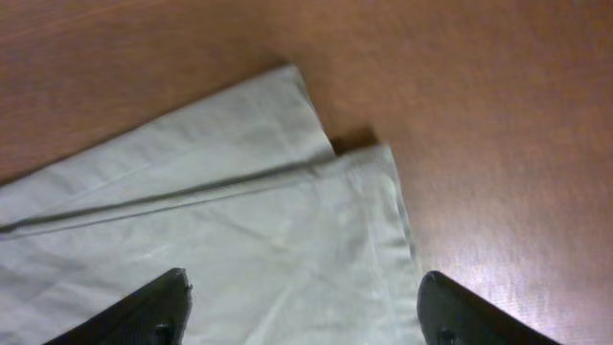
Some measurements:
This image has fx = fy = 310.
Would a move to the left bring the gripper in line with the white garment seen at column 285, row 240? yep
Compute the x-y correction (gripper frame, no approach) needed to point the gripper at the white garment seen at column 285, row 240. It's 1.0 cm to the left and 3.7 cm down in the gripper's frame.
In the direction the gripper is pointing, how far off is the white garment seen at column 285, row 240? Roughly 7.1 cm ahead of the tips.
